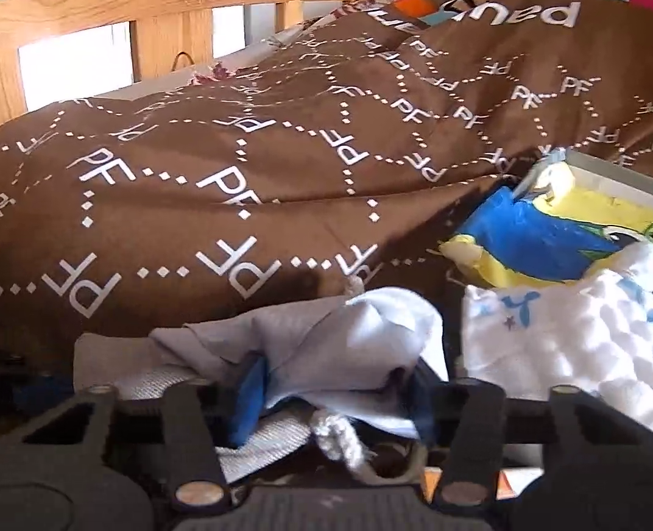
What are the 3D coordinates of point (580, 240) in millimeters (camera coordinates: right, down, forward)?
(197, -18, 311)

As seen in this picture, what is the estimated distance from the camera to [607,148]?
1.273ft

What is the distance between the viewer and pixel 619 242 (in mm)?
309

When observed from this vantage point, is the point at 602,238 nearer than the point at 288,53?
Yes

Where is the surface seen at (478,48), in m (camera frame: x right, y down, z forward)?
(0.193, -0.275, 0.506)

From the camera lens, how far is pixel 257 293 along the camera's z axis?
21.4 centimetres

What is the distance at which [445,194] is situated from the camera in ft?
0.969

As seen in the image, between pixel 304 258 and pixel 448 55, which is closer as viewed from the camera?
pixel 304 258

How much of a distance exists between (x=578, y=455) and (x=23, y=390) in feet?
0.655

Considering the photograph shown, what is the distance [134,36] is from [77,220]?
1.153 ft

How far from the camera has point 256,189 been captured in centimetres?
25.9

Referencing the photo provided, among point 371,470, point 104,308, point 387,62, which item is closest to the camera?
point 371,470

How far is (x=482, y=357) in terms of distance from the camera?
18.0cm

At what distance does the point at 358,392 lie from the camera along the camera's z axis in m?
0.128

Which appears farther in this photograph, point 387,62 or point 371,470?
point 387,62

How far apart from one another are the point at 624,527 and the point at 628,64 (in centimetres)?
57.7

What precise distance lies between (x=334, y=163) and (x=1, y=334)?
0.235 metres

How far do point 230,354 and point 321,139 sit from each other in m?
0.205

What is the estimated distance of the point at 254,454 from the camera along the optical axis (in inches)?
4.82

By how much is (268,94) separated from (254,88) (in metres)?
0.044

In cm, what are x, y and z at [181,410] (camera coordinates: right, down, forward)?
(-2.8, 2.8, 8.1)

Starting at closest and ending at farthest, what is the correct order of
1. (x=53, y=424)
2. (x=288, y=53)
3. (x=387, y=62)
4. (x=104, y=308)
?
(x=53, y=424) < (x=104, y=308) < (x=387, y=62) < (x=288, y=53)

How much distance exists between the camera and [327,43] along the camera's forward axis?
0.512 metres
